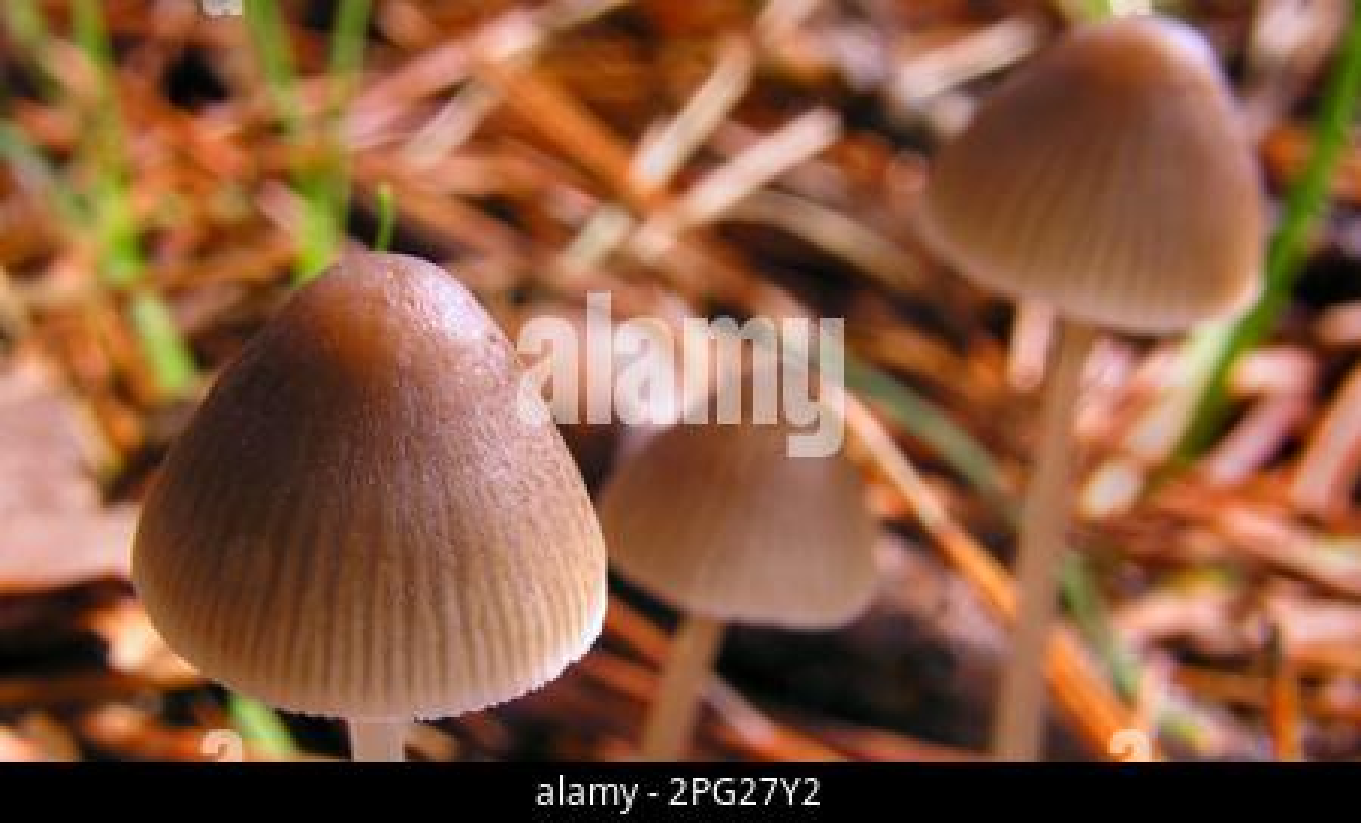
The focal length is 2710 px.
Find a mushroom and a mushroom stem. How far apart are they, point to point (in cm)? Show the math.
Mushroom: at (1093, 243), depth ≈ 13.7 cm
Mushroom stem: at (1041, 552), depth ≈ 14.6 cm
Offset in the image plane ≈ 1.6 cm
Depth offset = 14.6 - 13.7 = 0.9 cm
Straight-line distance = √(offset in the image plane² + depth offset²) = √(1.6² + 0.9²) = 1.8 cm
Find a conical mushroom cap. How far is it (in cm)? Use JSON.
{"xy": [376, 509], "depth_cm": 11.0}
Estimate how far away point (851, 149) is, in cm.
21.0
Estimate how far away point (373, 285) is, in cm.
11.1
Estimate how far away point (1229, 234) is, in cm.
14.0
